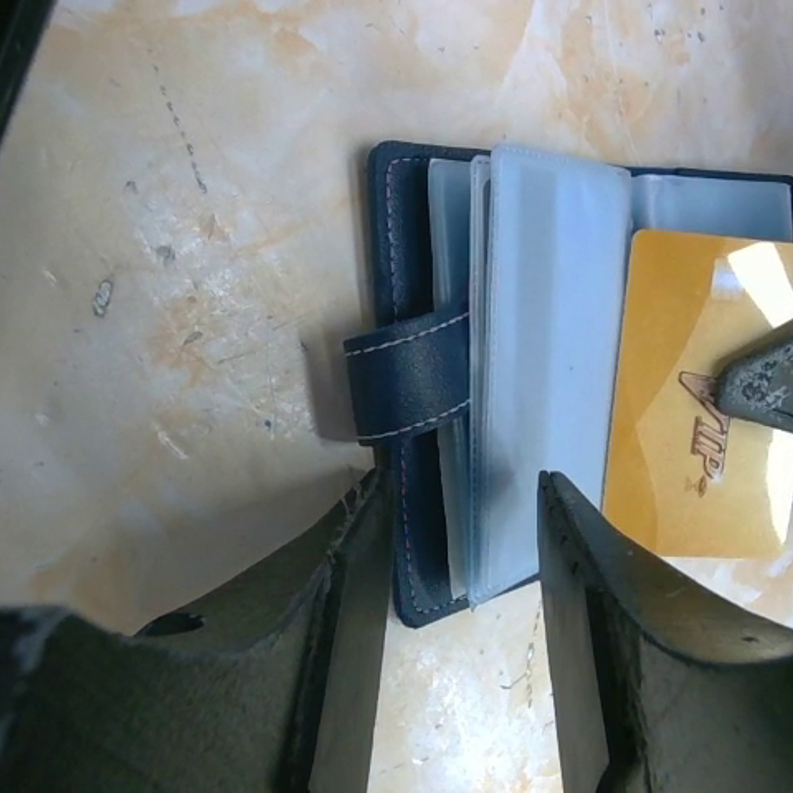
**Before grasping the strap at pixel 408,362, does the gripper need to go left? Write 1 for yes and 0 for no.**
1

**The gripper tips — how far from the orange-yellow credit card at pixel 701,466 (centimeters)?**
7.5

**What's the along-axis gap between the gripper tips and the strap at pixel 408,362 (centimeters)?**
1.2

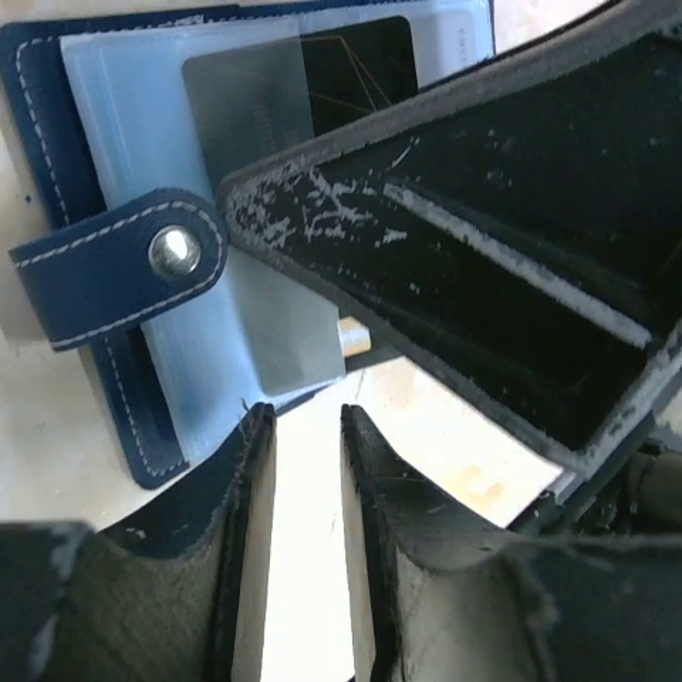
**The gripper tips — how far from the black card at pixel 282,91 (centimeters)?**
7.7

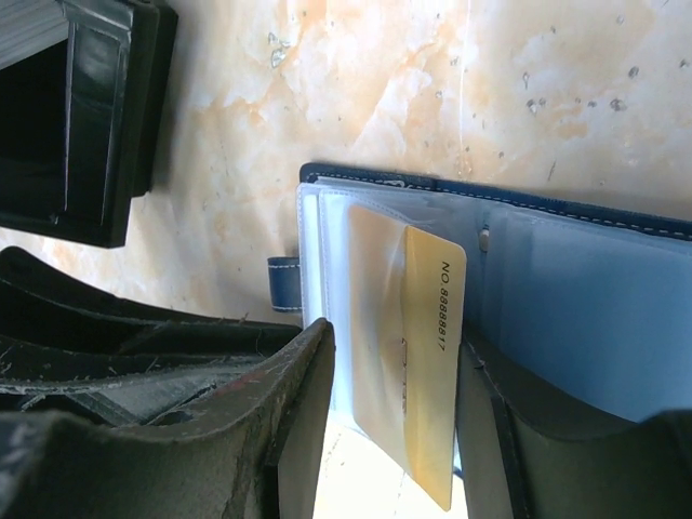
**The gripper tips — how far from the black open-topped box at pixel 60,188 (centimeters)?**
19.0

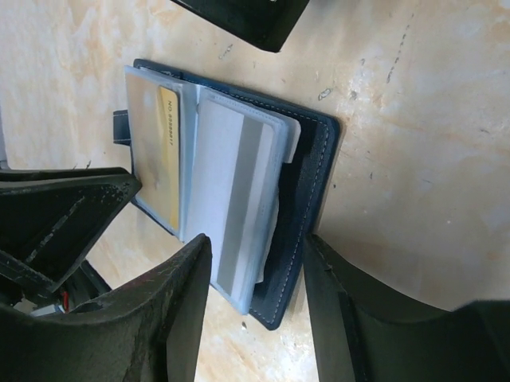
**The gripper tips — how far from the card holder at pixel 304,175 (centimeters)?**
3.4

